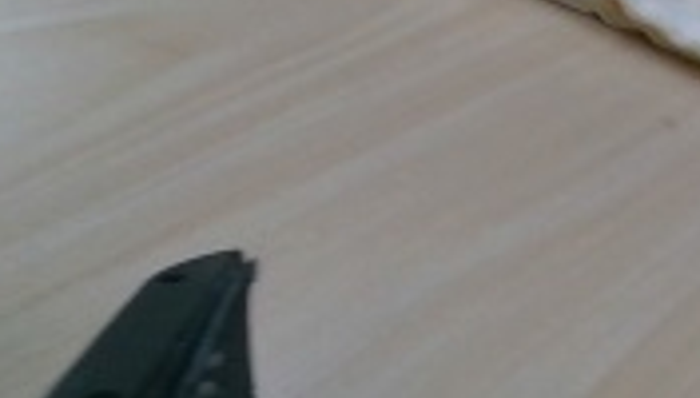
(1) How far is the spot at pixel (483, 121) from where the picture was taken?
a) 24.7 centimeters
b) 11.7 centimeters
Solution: a
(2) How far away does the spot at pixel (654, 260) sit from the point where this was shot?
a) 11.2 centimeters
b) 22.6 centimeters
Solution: b
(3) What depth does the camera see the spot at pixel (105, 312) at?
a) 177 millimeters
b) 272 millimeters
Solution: a
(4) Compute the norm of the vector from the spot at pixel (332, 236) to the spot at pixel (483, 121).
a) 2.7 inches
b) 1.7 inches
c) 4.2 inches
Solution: a
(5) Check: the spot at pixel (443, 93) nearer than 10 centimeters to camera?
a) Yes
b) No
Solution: b
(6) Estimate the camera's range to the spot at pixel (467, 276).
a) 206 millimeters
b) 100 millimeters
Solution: a
